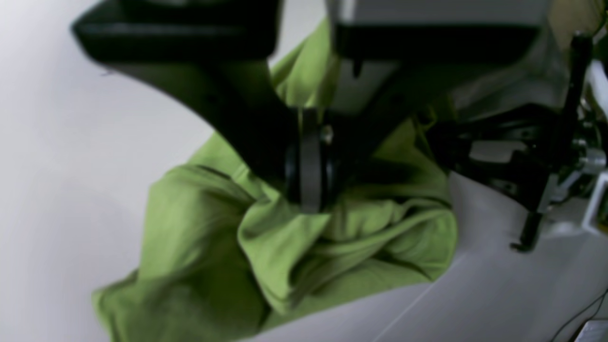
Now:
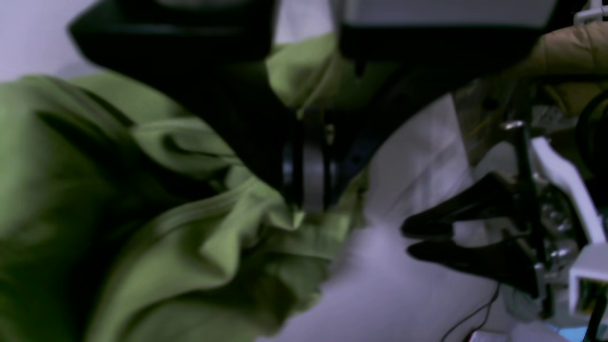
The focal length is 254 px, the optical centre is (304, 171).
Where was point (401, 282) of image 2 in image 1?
[519, 279]
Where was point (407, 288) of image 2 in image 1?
[526, 284]
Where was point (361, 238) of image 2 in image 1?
[479, 238]
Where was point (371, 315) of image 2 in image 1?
[487, 307]
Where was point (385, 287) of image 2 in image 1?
[502, 283]
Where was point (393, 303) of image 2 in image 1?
[509, 298]
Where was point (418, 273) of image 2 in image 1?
[538, 270]
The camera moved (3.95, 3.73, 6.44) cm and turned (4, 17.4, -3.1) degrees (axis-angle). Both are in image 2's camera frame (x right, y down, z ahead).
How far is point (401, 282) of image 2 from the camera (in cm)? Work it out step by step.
Same point in image 1: (519, 279)
Lens distortion: small
Corrected for the turn = (519, 279) rotated by (-4, -17.4, 3.1) degrees = (410, 288)
Shift in x = 410 − 401 = 9 px, too small to triangulate
Depth by eye ≈ 36.9 cm
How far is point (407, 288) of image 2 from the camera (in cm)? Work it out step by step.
Same point in image 1: (526, 284)
Lens distortion: small
Corrected for the turn = (526, 284) rotated by (-4, -17.4, 3.1) degrees = (415, 292)
Shift in x = 415 − 407 = 8 px, too small to triangulate
Depth by eye ≈ 38.3 cm
